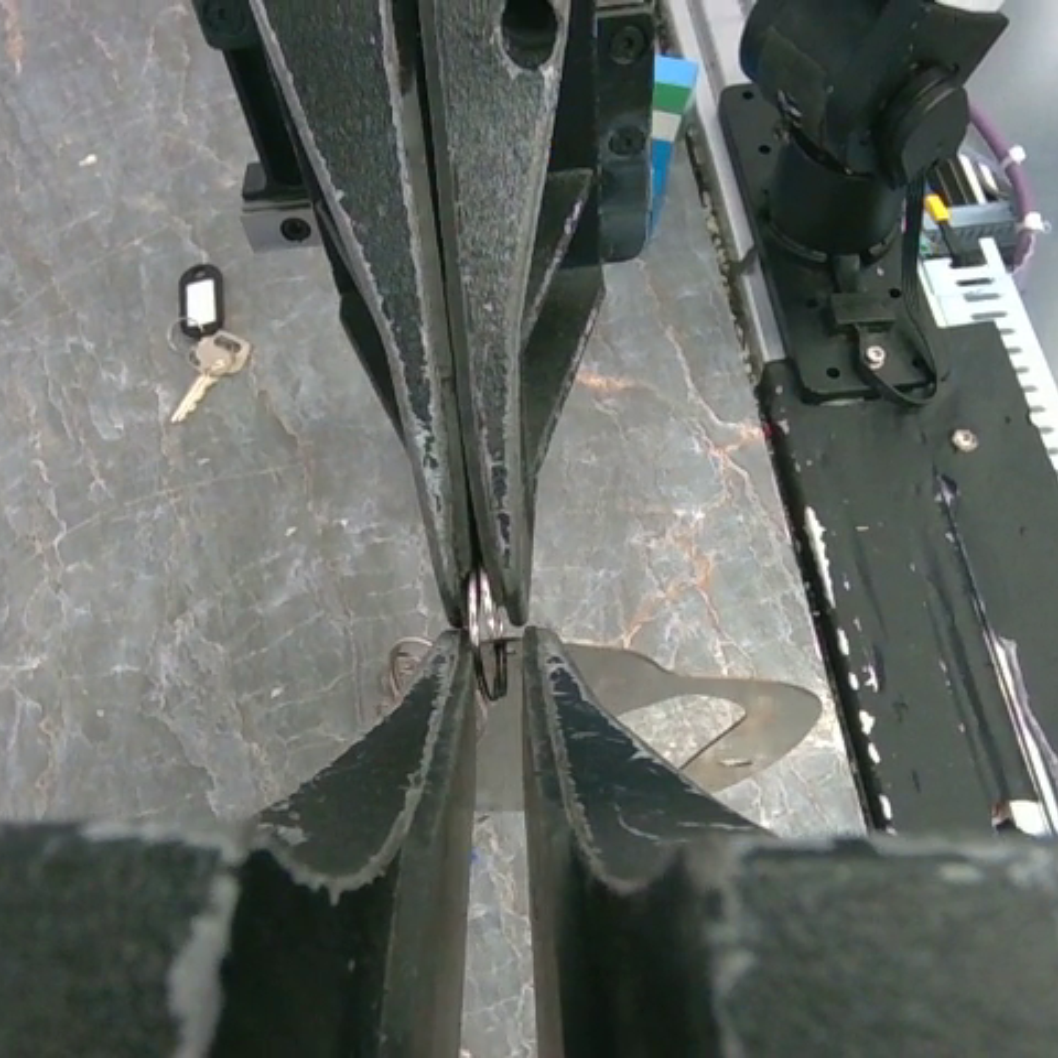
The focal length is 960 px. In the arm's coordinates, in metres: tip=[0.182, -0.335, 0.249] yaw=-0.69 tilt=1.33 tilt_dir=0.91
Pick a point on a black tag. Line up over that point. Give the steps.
Black tag: pixel (201, 300)
Going straight down, the gripper lands at: (496, 650)
Offset right in the image ≈ -0.170 m
Offset up in the image ≈ 0.263 m
Image right, in the arm's axes = (cos(yaw), sin(yaw)) = (cos(-0.69), sin(-0.69)) = (0.771, -0.637)
Image up, in the arm's axes = (-sin(yaw), cos(yaw)) = (0.637, 0.771)
Move = offset right · image right + offset up · image up = -0.170 · (0.771, -0.637) + 0.263 · (0.637, 0.771) = (0.036, 0.311) m
Target = tip + move = (0.182, -0.335) + (0.036, 0.311) = (0.218, -0.024) m
Length of the move = √(0.036² + 0.311²) = 0.313 m
Already lined up (within 0.02 m)? 0.313 ≥ 0.02, so no
